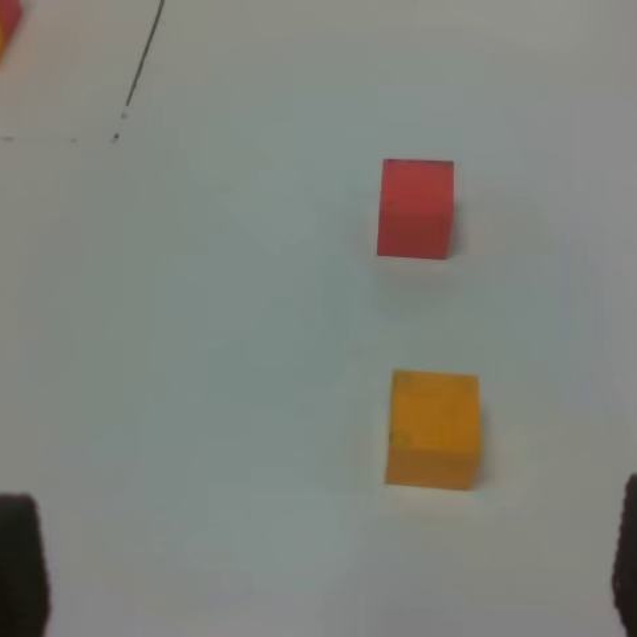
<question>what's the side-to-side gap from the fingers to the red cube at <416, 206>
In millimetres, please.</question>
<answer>72 mm right</answer>
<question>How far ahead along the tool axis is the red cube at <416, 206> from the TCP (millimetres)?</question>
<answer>approx. 327 mm</answer>
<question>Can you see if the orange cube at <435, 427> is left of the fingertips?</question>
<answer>no</answer>
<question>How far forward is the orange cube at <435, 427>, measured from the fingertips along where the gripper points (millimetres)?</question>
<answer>approx. 209 mm</answer>
